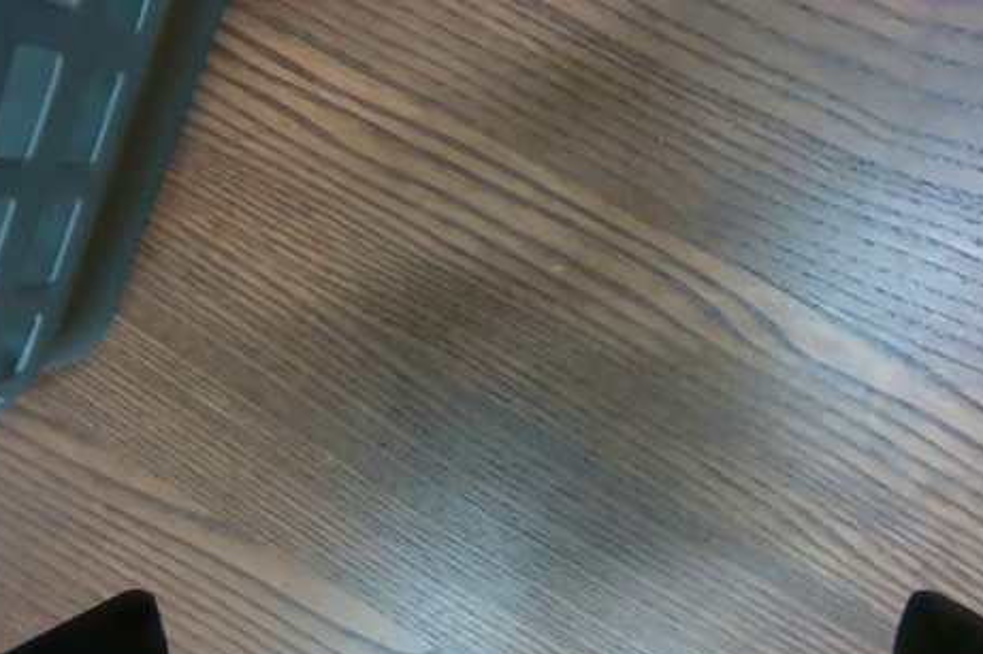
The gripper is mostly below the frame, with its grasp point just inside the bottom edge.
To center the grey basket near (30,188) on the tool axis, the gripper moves 118 millimeters to the left and 42 millimeters up.
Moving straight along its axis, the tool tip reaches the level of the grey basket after 99 millimeters.
